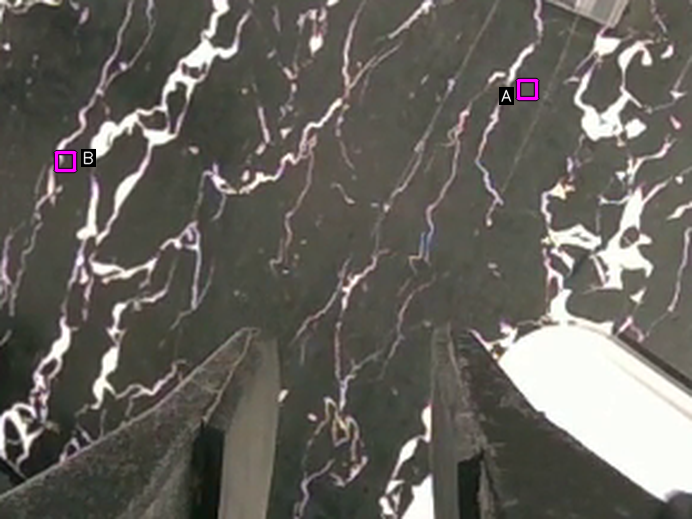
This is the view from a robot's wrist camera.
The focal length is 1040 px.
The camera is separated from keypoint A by 408 millimetres.
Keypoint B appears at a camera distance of 537 millimetres.
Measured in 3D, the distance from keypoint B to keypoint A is 252 millimetres.
